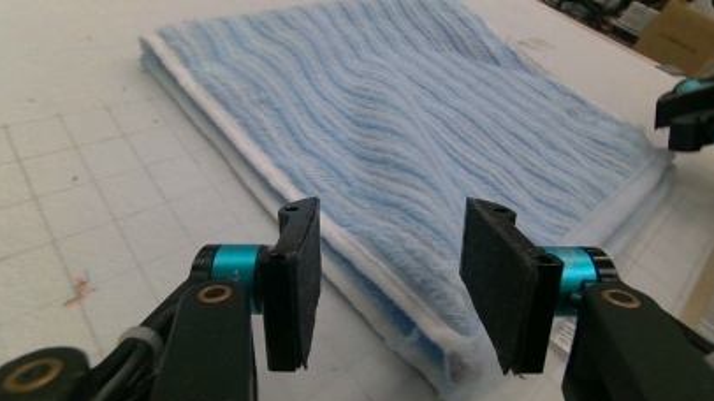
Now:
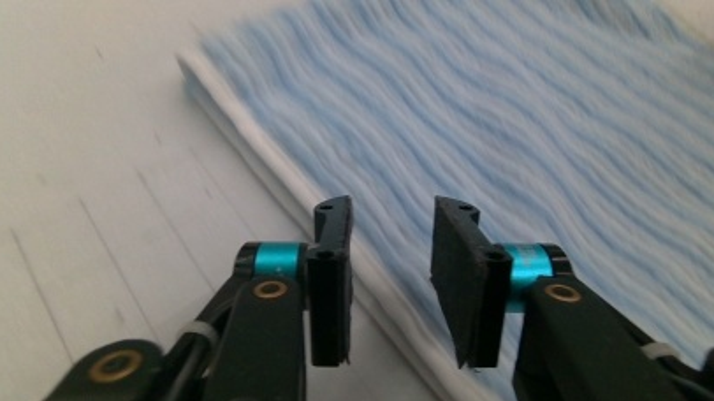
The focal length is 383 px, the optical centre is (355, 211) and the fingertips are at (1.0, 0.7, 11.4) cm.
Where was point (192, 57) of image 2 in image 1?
[151, 39]
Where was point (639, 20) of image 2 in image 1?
[492, 53]
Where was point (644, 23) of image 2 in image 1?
[496, 56]
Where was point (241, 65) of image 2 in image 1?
[186, 45]
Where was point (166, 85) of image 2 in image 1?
[128, 57]
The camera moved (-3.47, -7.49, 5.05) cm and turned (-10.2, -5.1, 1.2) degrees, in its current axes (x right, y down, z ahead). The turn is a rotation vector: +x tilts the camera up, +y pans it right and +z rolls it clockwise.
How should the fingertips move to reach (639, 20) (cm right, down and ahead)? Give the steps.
Match in image 1: (492, 53)
Lens distortion: small
Corrected for the turn = (492, 53) rotated by (10.2, 5.1, -1.2) degrees = (544, -46)
Disparity in x = 544 - 639 = -95 px
Pixels from centre = 544 - 355 = 189 px
Depth = (focal length · move right - pixels from centre · move ahead) / disparity = (383 · (-3.47) - 189 · 5.05) / (-95) = (-1329.01 - 954.45) / (-95) = -2283.46 / (-95) = 24.0 cm
Right of the camera ≈ 18.0 cm
Down from the camera ≈ -12.1 cm
From the fingertips = (right, down, depth) - fingertips = (18.0, -12.1, 24.0) - (1.0, 0.7, 11.4) = (17.0, -12.8, 12.6) cm
Would the fingertips close on that exact spot? no
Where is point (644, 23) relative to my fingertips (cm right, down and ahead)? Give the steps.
Match in image 1: (496, 56)
Lens distortion: small
Corrected for the turn = (496, 56) rotated by (10.2, 5.1, -1.2) degrees = (548, -43)
Disparity in x = 548 - 644 = -96 px
Pixels from centre = 548 - 355 = 193 px
Depth = (focal length · move right - pixels from centre · move ahead) / disparity = (383 · (-3.47) - 193 · 5.05) / (-96) = (-1329.01 - 974.65) / (-96) = -2303.66 / (-96) = 24.0 cm
Right of the camera ≈ 18.3 cm
Down from the camera ≈ -11.9 cm
From the fingertips = (right, down, depth) - fingertips = (18.3, -11.9, 24.0) - (1.0, 0.7, 11.4) = (17.3, -12.6, 12.6) cm
Would the fingertips close on that exact spot? no
